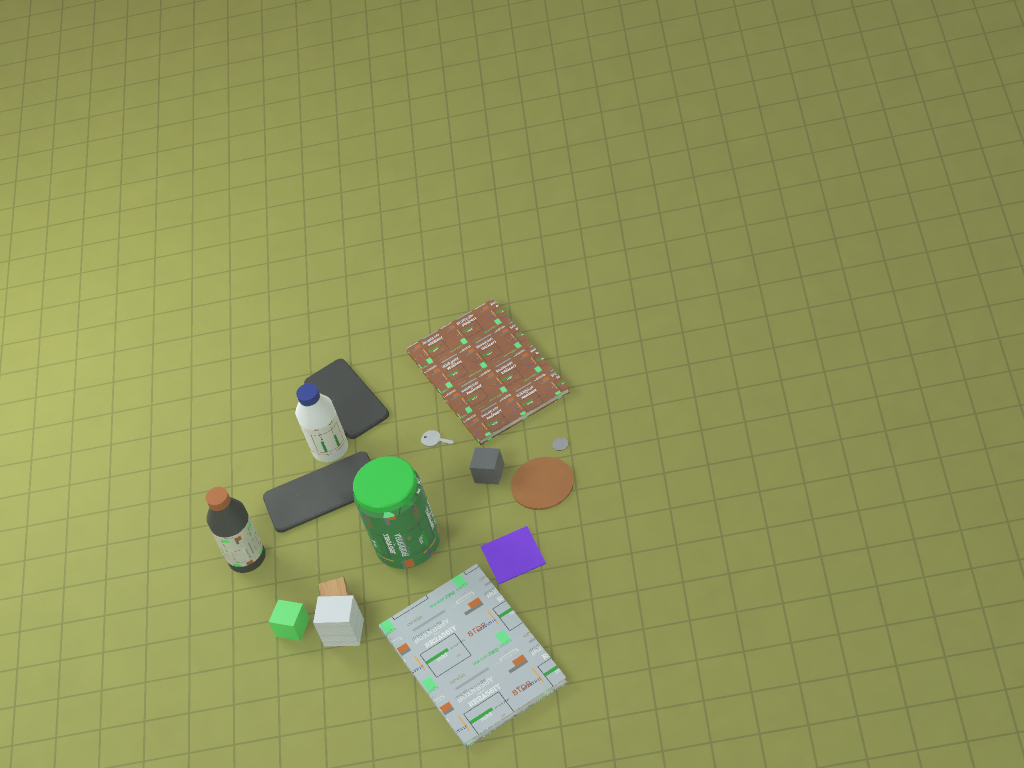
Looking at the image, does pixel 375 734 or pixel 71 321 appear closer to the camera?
pixel 375 734

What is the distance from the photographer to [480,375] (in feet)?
10.047

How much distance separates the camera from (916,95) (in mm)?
3263

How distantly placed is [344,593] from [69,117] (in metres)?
1.171

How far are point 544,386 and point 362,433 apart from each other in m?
0.264

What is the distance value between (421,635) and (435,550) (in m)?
0.136

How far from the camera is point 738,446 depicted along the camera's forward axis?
2910 millimetres

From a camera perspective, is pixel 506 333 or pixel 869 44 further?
pixel 869 44

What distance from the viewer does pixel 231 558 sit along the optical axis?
9.549 ft

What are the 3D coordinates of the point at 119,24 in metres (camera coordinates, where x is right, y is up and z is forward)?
(-0.676, 0.619, 3.738)

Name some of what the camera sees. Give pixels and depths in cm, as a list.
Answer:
- block (487,465): 292.6 cm
- cube (289,620): 282.5 cm

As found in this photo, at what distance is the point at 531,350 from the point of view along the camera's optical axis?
3074 mm

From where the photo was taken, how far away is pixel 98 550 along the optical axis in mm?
3007

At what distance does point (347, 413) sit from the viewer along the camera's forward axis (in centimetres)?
306.8

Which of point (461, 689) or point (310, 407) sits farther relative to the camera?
point (310, 407)

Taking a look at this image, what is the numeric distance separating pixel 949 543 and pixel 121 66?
1690mm

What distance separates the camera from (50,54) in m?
3.722

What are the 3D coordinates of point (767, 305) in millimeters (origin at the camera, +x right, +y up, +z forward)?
(360, 111, 3057)
